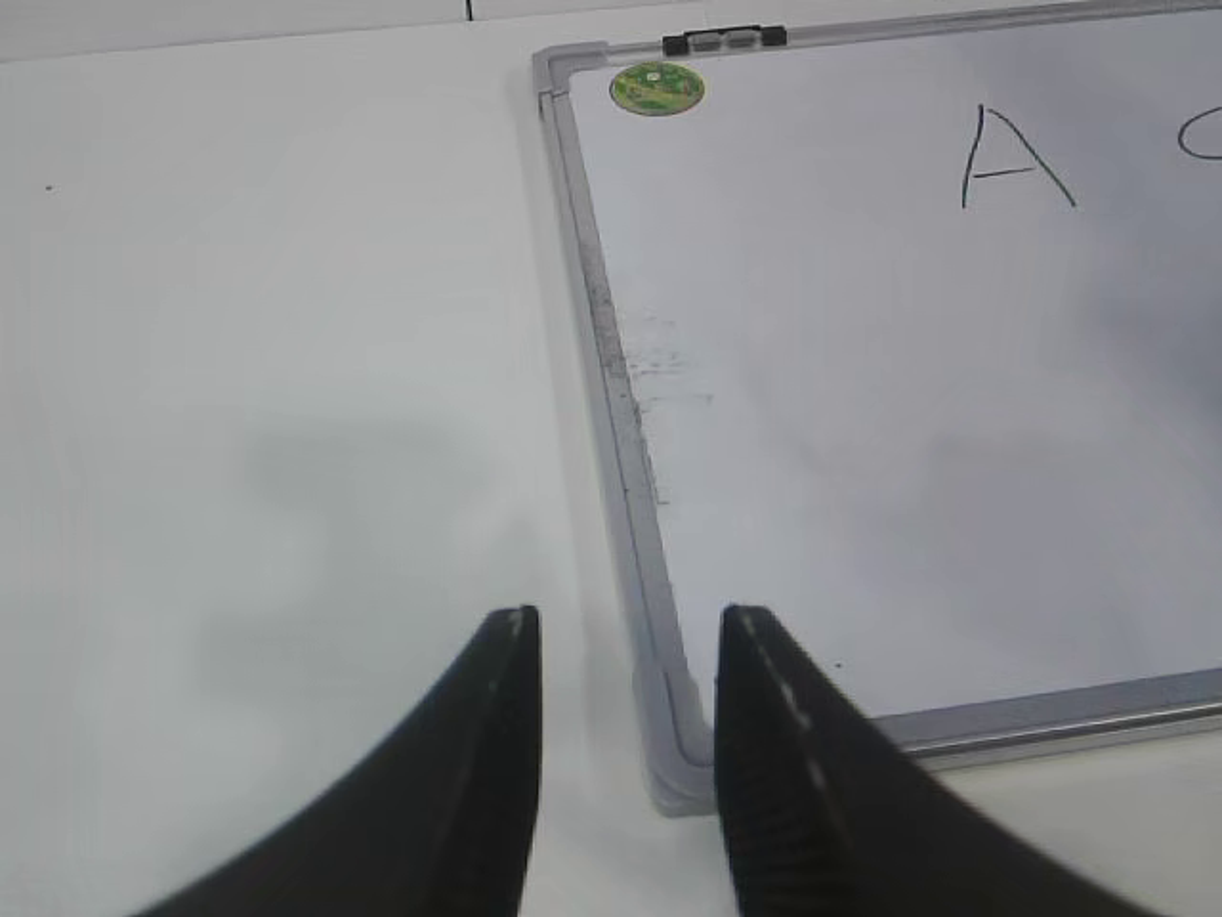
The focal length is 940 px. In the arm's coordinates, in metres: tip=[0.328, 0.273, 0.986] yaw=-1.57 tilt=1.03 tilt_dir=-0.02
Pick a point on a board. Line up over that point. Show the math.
Board: at (764, 402)
Spot straight below the gripper: below the image
Gap right in the image ≈ 0.067 m
Gap up in the image ≈ 0.204 m
Image right, in the arm's axes = (cos(yaw), sin(yaw)) = (cos(-1.57), sin(-1.57)) = (0.001, -1.000)
Image up, in the arm's axes = (-sin(yaw), cos(yaw)) = (1.000, 0.001)
Move = gap right × image right + gap up × image up = 0.067 × (0.001, -1.000) + 0.204 × (1.000, 0.001) = (0.204, -0.067) m
Target = tip + move = (0.328, 0.273) + (0.204, -0.067) = (0.532, 0.206) m
Length of the move = √(0.204² + (-0.067)²) = 0.215 m
Lined up before the move (within 0.02 m)? 0.215 ≥ 0.02, so no
